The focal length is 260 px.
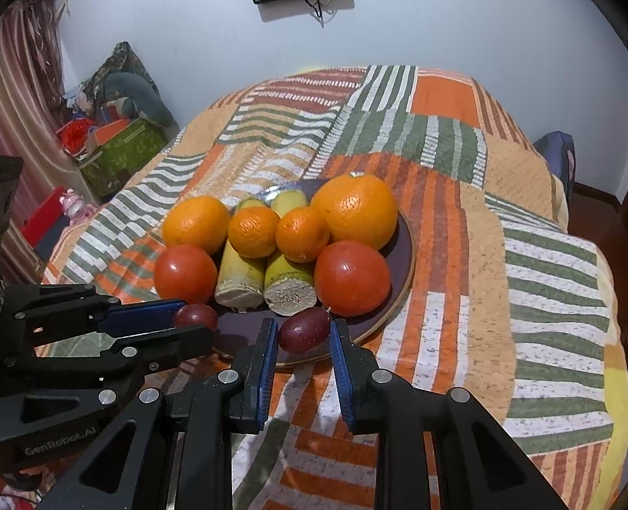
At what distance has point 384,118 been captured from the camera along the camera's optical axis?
327 millimetres

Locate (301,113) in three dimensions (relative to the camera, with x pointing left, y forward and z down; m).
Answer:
(0.018, 0.379, -0.230)

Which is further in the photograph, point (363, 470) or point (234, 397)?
point (363, 470)

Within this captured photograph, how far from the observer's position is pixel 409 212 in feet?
0.74

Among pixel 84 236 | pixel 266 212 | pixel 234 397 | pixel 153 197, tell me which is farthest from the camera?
pixel 153 197

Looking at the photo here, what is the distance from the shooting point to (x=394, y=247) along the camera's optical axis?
0.610 feet

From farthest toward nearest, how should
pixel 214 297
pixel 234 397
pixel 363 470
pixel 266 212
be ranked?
1. pixel 214 297
2. pixel 266 212
3. pixel 363 470
4. pixel 234 397

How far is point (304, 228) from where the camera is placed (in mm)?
152

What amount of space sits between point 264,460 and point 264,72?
4.451 feet

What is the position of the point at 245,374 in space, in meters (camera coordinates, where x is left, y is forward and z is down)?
(0.023, 0.079, 0.040)

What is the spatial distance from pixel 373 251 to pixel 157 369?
0.422ft

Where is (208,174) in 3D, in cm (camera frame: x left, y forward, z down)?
(14.5, 32.9, -11.3)

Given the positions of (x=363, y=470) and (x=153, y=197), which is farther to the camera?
(x=153, y=197)

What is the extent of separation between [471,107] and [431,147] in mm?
178

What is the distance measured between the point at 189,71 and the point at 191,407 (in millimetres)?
1538

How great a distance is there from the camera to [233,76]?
1.04 metres

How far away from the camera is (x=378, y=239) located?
0.17 metres

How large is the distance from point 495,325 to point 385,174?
0.19 metres

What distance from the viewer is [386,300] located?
0.511 feet

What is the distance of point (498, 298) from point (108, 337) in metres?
0.35

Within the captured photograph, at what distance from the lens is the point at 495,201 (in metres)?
0.25

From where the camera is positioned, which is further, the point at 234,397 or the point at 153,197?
the point at 153,197

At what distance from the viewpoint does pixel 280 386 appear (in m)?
0.14
